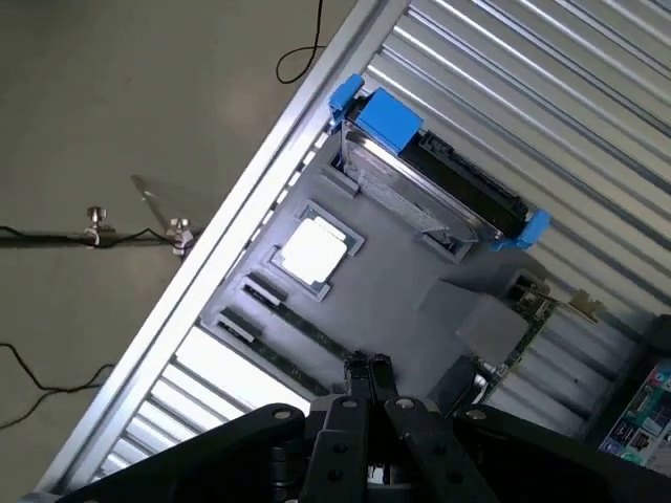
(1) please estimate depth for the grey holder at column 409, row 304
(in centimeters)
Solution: 34.1 cm
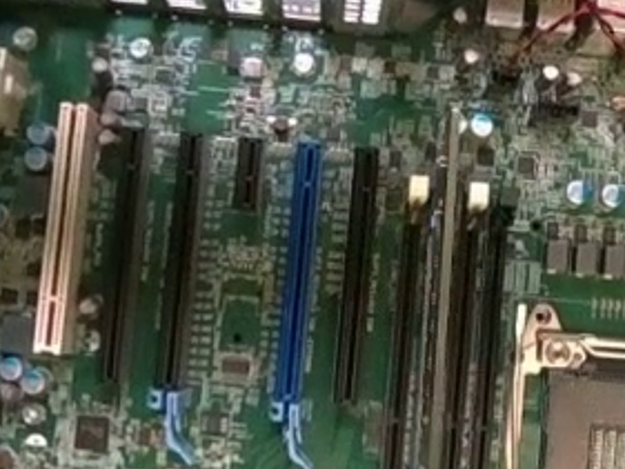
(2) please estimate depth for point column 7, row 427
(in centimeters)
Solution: 30.7 cm
